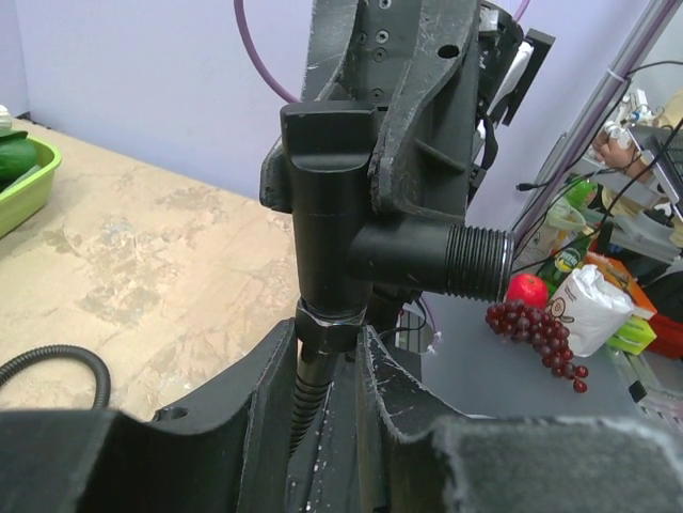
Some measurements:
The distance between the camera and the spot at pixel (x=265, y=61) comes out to 747 mm.
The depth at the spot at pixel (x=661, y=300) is 2215 mm.
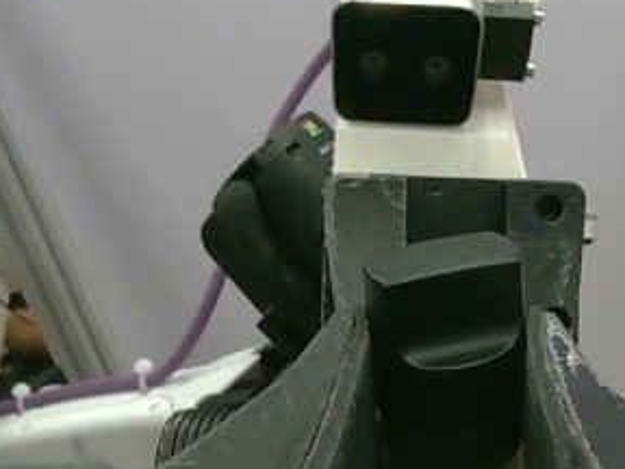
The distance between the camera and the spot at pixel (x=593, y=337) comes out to 670 mm.
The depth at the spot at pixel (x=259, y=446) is 89 mm.
